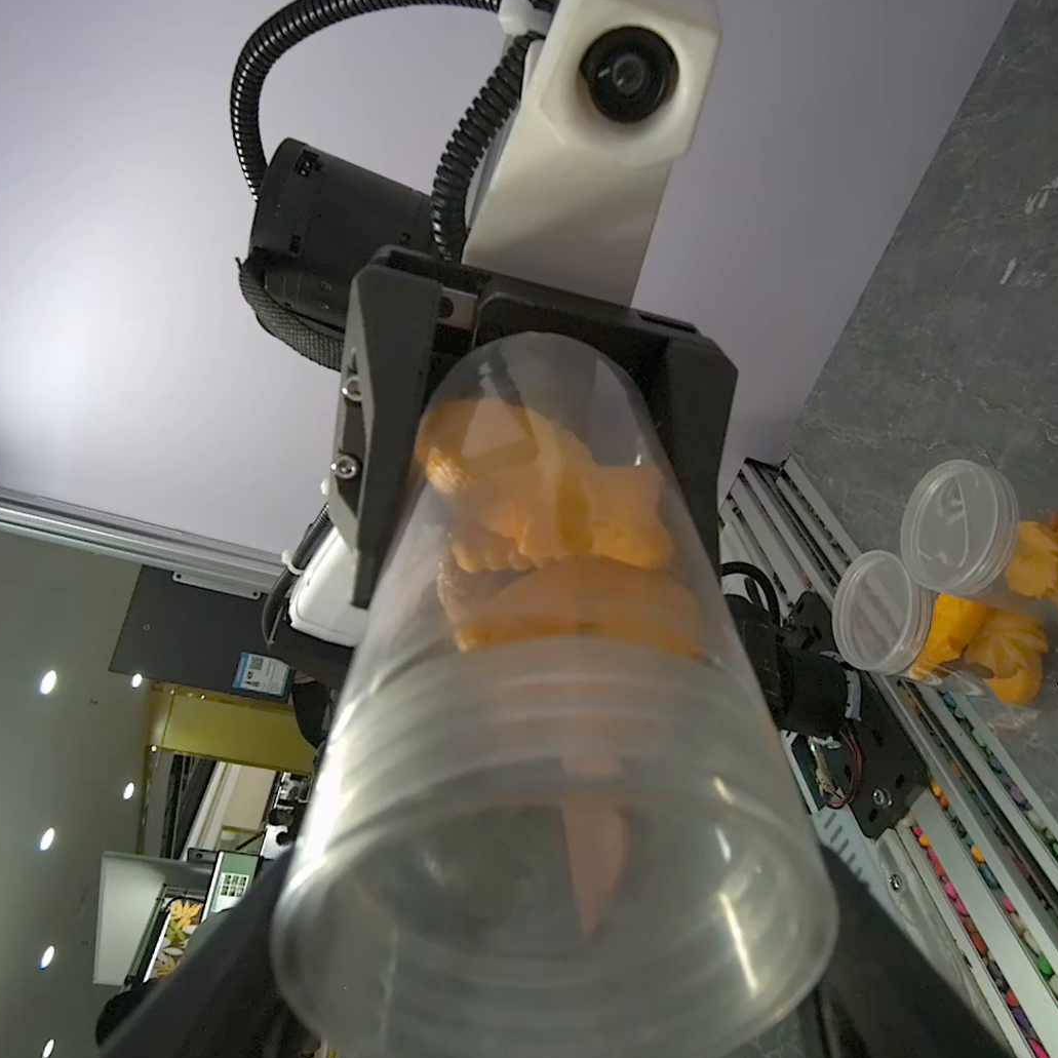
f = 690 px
What gripper opening do I need for the lid @ <964, 511> (centimeters)? Number only. 5.8
